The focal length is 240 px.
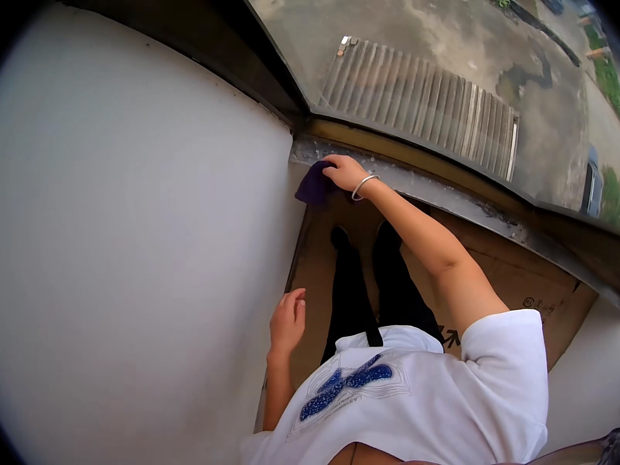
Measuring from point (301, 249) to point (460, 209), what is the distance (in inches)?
37.18

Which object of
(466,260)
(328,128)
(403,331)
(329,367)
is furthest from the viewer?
(328,128)

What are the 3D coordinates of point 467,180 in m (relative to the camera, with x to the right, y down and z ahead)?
(0.407, -0.143, 0.513)

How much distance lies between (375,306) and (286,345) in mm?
511

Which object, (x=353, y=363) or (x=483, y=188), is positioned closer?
(x=353, y=363)

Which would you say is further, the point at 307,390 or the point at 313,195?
the point at 313,195

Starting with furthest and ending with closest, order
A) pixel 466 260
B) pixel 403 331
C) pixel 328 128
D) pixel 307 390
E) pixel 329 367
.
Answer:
1. pixel 328 128
2. pixel 403 331
3. pixel 329 367
4. pixel 307 390
5. pixel 466 260

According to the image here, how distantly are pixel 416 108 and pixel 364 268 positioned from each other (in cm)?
419.8

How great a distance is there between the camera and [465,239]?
3.885 ft

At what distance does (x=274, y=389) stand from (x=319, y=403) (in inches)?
6.07

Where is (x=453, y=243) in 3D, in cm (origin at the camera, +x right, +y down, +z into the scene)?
(22.2, 1.4, 32.4)

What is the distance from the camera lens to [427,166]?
52.9cm

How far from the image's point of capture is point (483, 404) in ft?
0.403

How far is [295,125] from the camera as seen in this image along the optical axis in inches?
19.54

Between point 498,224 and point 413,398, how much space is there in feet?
1.958

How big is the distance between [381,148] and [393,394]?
0.513 metres

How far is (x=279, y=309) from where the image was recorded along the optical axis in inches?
18.50

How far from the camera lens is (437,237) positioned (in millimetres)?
336

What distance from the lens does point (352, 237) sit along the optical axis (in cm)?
130.5

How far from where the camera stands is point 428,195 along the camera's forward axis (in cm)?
55.3

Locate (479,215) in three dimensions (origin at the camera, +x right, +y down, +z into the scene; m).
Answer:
(0.466, -0.053, 0.538)

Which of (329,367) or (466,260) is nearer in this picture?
(466,260)

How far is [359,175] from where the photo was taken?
16.71 inches
